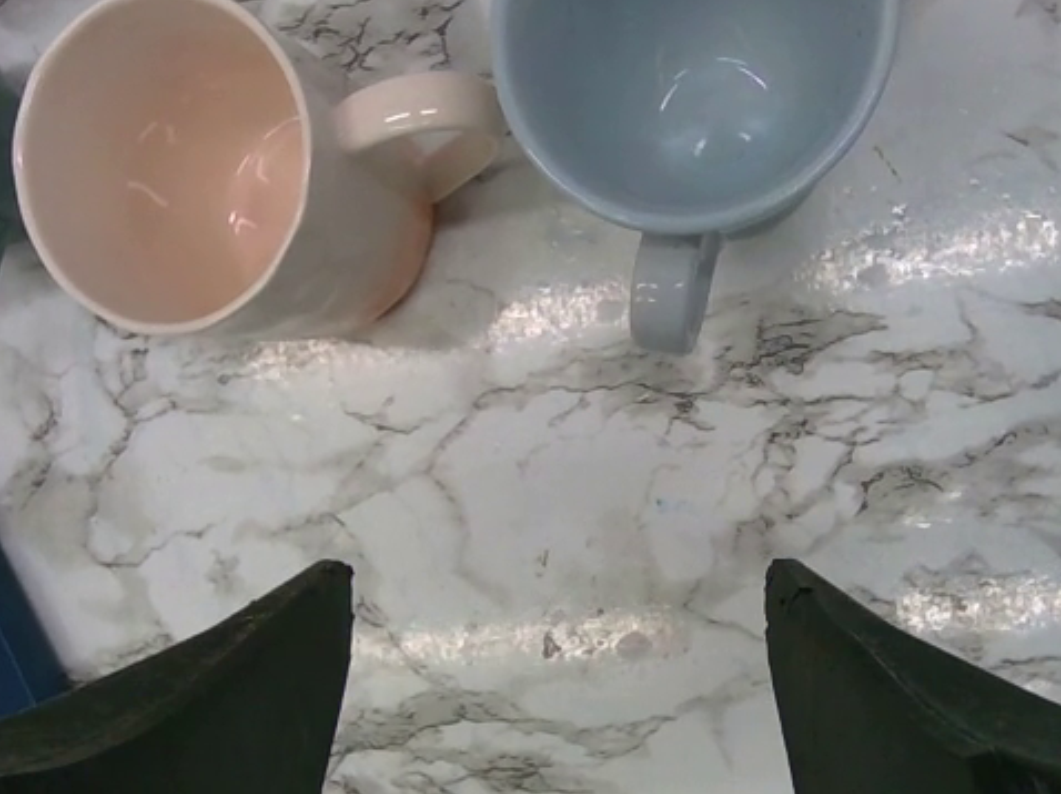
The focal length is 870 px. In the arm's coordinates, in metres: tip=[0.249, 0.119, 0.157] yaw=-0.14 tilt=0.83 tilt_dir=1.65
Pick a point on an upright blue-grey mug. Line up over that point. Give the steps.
Upright blue-grey mug: at (693, 63)
Going straight down, the gripper lands at: (674, 495)
Gap right in the picture ≈ 0.010 m
Gap up in the picture ≈ 0.133 m
Picture right, in the arm's axes = (cos(yaw), sin(yaw)) = (cos(-0.14), sin(-0.14)) = (0.990, -0.140)
Picture up, in the arm's axes = (-sin(yaw), cos(yaw)) = (0.140, 0.990)
Move = gap right · picture right + gap up · picture up = 0.010 · (0.990, -0.140) + 0.133 · (0.140, 0.990) = (0.029, 0.130) m
Target = tip + move = (0.249, 0.119) + (0.029, 0.130) = (0.278, 0.249) m
Length of the move = √(0.029² + 0.130²) = 0.133 m
Lined up before the move (within 0.02 m)? 0.133 ≥ 0.02, so no
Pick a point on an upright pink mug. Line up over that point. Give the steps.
Upright pink mug: at (165, 151)
Going straight down, the gripper lands at: (674, 495)
Gap right in the picture ≈ -0.148 m
Gap up in the picture ≈ 0.108 m
Picture right, in the arm's axes = (cos(yaw), sin(yaw)) = (cos(-0.14), sin(-0.14)) = (0.990, -0.140)
Picture up, in the arm's axes = (-sin(yaw), cos(yaw)) = (0.140, 0.990)
Move = gap right · picture right + gap up · picture up = -0.148 · (0.990, -0.140) + 0.108 · (0.140, 0.990) = (-0.131, 0.128) m
Target = tip + move = (0.249, 0.119) + (-0.131, 0.128) = (0.118, 0.247) m
Length of the move = √((-0.131)² + 0.128²) = 0.183 m
Lined up before the move (within 0.02 m)? 0.183 ≥ 0.02, so no
